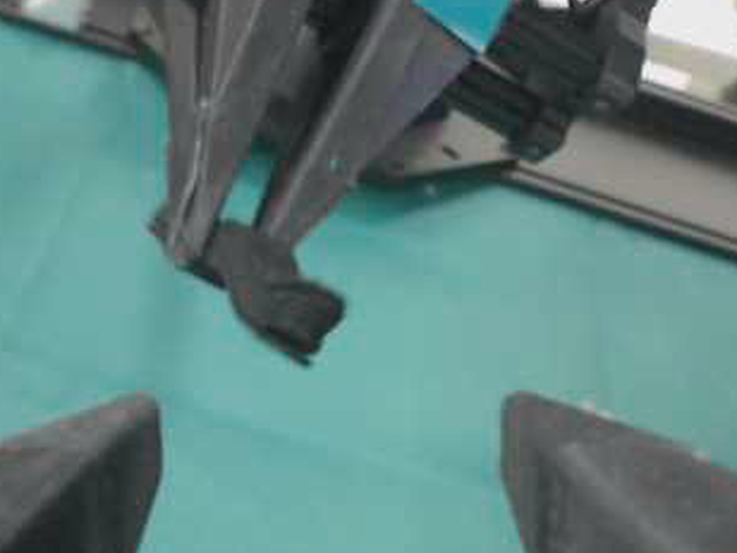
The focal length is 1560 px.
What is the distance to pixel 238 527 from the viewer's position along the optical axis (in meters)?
0.526

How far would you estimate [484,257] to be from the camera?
741mm

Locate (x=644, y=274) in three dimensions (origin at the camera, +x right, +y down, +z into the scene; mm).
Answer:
(138, -1, 781)

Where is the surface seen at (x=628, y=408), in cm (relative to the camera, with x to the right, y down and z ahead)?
(11.2, 5.7, 67.0)

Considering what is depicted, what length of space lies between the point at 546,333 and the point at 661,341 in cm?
6.4

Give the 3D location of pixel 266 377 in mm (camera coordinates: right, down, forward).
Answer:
(-40, 39, 603)

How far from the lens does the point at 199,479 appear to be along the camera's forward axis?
540 millimetres

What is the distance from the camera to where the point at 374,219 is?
0.735m

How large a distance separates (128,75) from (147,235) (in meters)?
0.144

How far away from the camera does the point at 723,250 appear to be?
2.684 feet

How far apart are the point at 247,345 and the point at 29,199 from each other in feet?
0.382

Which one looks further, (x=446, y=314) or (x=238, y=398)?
(x=446, y=314)

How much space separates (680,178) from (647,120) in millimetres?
66

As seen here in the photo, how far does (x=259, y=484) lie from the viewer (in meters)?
0.548

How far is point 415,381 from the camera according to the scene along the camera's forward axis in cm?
63.5

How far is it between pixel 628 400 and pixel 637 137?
0.914 feet

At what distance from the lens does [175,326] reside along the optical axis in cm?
61.0

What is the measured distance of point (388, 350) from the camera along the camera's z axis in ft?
2.123

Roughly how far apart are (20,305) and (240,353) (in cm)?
8.7
